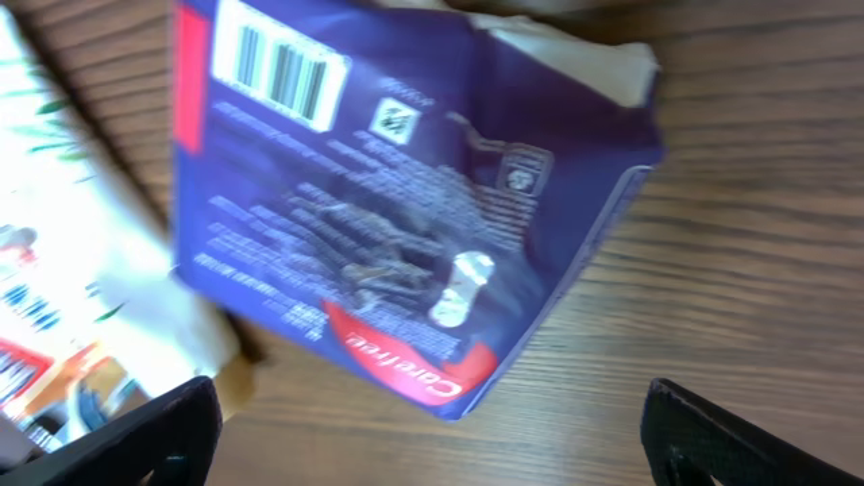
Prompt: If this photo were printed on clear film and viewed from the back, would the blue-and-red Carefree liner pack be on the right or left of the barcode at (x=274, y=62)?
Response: left

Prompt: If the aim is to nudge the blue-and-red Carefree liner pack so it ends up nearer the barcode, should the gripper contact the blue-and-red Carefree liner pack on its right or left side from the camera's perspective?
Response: right

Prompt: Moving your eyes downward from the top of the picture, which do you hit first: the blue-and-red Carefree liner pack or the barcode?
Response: the barcode

